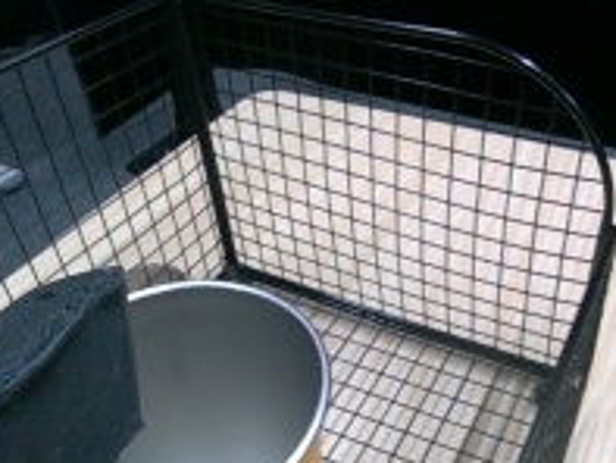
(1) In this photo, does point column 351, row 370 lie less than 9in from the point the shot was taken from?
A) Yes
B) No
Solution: B
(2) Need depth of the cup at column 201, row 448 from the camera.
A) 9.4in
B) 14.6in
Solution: A
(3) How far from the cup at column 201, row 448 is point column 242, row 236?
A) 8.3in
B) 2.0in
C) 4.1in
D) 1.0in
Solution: A
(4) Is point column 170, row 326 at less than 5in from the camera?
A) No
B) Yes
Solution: A
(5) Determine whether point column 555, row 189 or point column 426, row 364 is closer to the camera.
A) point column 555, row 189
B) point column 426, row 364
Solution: B
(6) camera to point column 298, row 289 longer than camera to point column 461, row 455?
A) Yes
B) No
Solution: A
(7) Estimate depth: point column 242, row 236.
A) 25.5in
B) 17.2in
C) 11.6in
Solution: B
